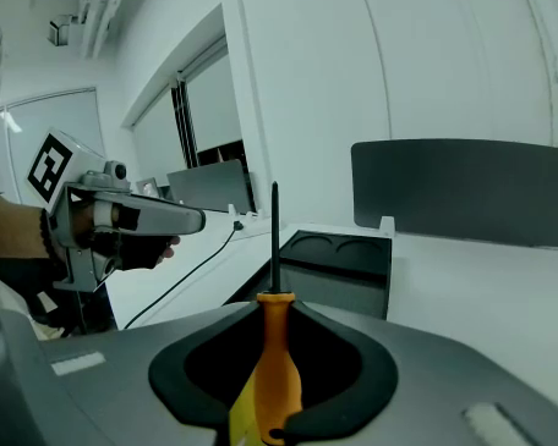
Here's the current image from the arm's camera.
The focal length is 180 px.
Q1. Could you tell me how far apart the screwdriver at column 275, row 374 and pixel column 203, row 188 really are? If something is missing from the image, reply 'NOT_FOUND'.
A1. approx. 97.9 centimeters

